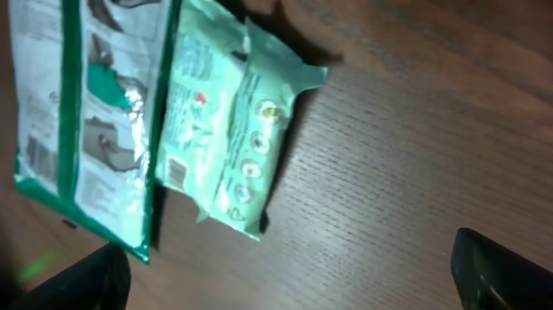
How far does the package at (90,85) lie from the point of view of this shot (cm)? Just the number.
21.9

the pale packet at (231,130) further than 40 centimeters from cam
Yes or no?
no

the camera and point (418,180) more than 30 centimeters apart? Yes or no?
no

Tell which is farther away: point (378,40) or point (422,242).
point (422,242)

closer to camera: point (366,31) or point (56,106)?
point (366,31)

